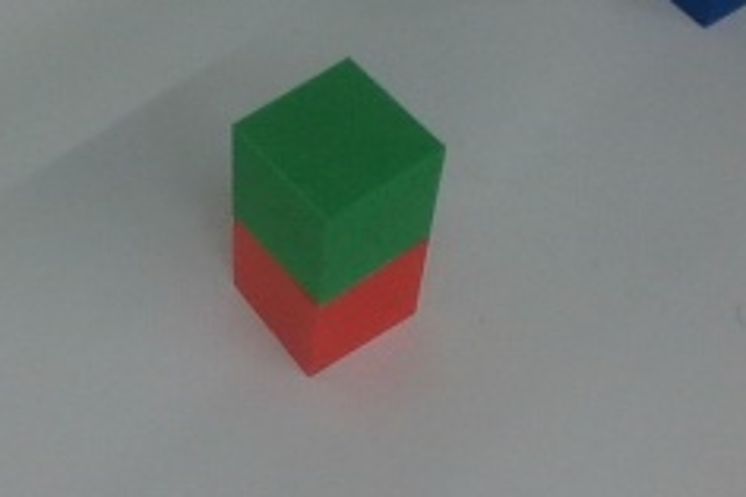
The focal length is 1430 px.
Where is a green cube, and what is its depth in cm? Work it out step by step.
Position in the image: (336, 156)
Endpoints: (285, 95), (390, 260)
Apparent span = √((390 - 285)² + (260 - 95)²) = 196 px
True span ≈ 6.7 cm
Distance = focal length · true span / apparent span = 1430 · 6.7 / 196 = 48.9 cm
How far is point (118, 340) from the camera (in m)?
0.515
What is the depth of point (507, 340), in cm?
52.2
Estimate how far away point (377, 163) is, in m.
0.449
